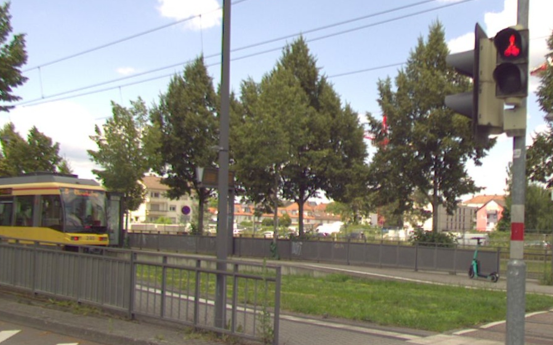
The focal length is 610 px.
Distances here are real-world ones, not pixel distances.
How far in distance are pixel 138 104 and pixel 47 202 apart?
6155 millimetres

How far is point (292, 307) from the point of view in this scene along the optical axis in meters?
10.8

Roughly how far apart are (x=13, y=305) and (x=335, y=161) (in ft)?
86.5

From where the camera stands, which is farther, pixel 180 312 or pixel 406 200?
pixel 406 200

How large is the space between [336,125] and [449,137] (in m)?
8.01

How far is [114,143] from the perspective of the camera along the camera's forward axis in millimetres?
29819

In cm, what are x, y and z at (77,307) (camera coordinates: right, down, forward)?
(-298, 199, 951)

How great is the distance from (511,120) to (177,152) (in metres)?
42.7

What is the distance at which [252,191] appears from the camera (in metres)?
41.2

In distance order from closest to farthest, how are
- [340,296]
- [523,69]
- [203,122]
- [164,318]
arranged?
[523,69] → [164,318] → [340,296] → [203,122]

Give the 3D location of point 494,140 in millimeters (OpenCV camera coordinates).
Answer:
(11386, -1655, 31280)

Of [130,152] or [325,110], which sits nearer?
[130,152]

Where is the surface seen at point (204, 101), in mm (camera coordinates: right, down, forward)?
(-5029, -4867, 45193)

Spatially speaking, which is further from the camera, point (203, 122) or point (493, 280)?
point (203, 122)

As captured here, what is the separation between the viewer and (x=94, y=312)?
361 inches

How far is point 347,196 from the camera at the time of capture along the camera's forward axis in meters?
34.2

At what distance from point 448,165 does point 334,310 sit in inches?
927

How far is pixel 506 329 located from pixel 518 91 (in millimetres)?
5284

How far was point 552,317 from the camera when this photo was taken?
33.4 ft

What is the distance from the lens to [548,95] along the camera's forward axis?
27151 mm

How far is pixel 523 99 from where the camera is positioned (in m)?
4.99

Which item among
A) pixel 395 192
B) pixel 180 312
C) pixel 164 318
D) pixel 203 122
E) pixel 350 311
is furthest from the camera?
pixel 203 122

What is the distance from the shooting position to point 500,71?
16.4ft
